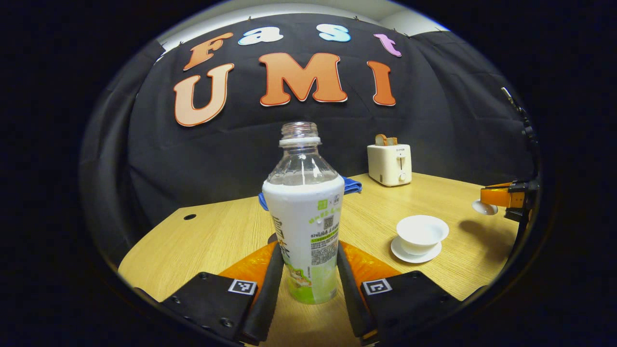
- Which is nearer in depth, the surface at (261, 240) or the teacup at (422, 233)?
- the teacup at (422, 233)
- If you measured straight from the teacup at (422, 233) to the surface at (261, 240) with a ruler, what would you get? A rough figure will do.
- 32 cm
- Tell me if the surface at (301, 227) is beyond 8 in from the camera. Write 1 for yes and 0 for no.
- 0
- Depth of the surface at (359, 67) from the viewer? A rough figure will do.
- 61 cm
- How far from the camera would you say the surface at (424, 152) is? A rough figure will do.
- 81 cm
